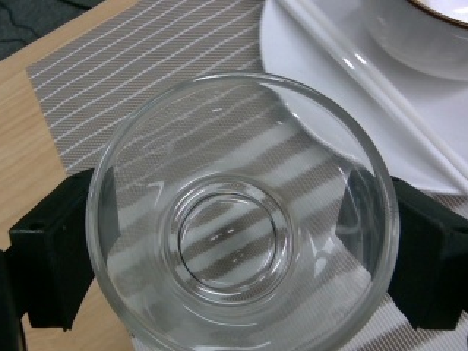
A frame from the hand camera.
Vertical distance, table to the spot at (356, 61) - 0.02 m
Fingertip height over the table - 0.08 m
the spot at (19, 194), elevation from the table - 0.00 m
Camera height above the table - 0.19 m
